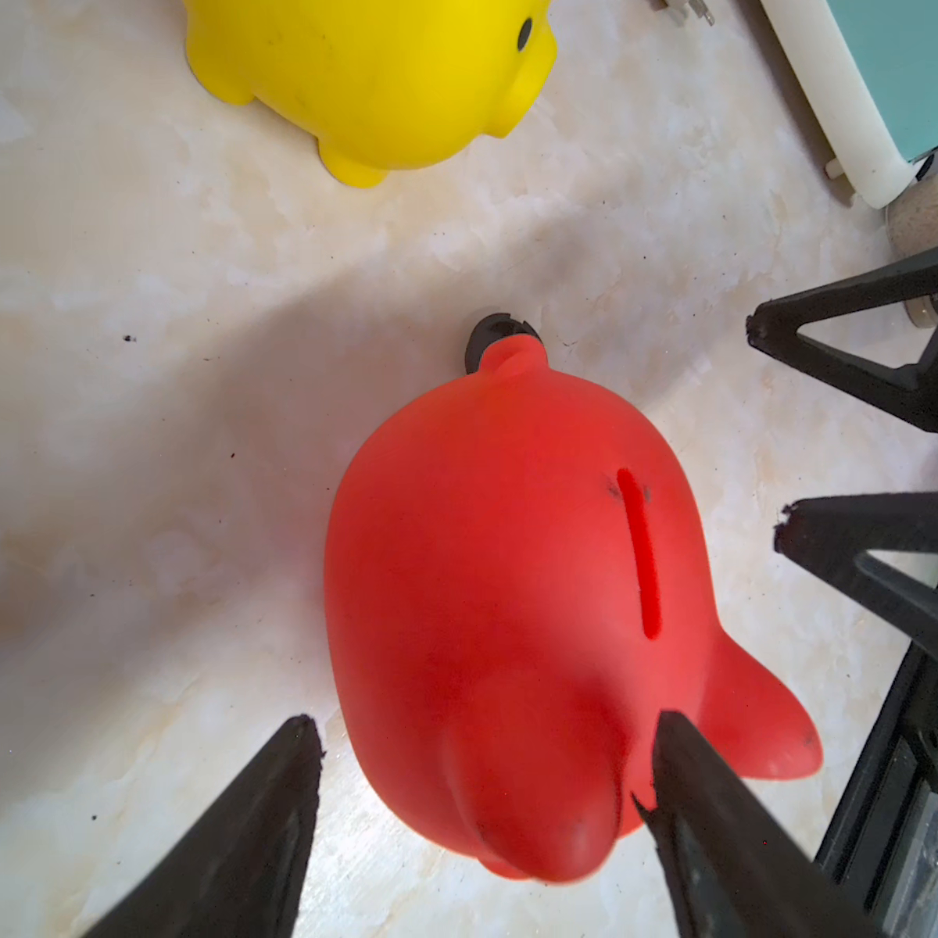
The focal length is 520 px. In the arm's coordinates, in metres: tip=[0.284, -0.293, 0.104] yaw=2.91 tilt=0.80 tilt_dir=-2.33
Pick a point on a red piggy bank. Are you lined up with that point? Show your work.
Red piggy bank: at (518, 591)
Spot straight below the gripper: (480, 745)
Error right in the picture: about 0.006 m
Error up in the picture: about 0.025 m
Picture right, in the arm's axes = (cos(yaw), sin(yaw)) = (cos(2.91), sin(2.91)) = (-0.973, 0.230)
Picture up, in the arm's axes = (-sin(yaw), cos(yaw)) = (-0.230, -0.973)
Move = error right * picture right + error up * picture up = 0.006 * (-0.973, 0.230) + 0.025 * (-0.230, -0.973) = (-0.012, -0.023) m
Target = tip + move = (0.284, -0.293) + (-0.012, -0.023) = (0.272, -0.316) m
Length of the move = sqrt((-0.012)^2 + (-0.023)^2) = 0.026 m
Lined up (within 0.02 m)? 0.026 >= 0.02, so no
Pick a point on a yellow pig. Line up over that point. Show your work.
Yellow pig: at (393, 76)
Spot straight below the gripper: (480, 745)
Error right in the picture: about -0.013 m
Error up in the picture: about 0.153 m
Picture right, in the arm's axes = (cos(yaw), sin(yaw)) = (cos(2.91), sin(2.91)) = (-0.973, 0.230)
Picture up, in the arm's axes = (-sin(yaw), cos(yaw)) = (-0.230, -0.973)
Move = error right * picture right + error up * picture up = -0.013 * (-0.973, 0.230) + 0.153 * (-0.230, -0.973) = (-0.023, -0.152) m
Target = tip + move = (0.284, -0.293) + (-0.023, -0.152) = (0.261, -0.445) m
Length of the move = sqrt((-0.023)^2 + (-0.152)^2) = 0.154 m
Lined up before the move (within 0.02 m)? 0.154 >= 0.02, so no
